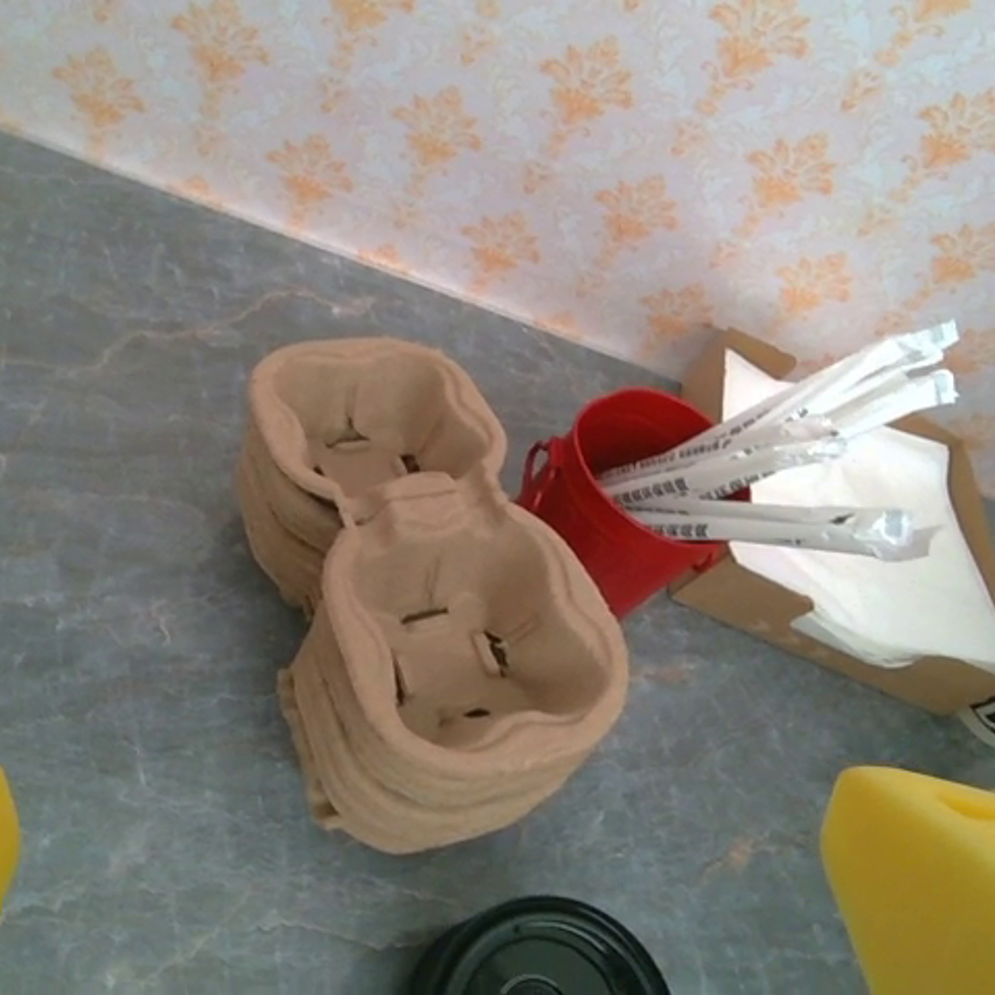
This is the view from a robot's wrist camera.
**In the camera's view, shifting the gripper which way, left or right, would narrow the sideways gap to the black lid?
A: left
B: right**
B: right

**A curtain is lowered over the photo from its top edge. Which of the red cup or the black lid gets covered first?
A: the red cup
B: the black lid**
A: the red cup

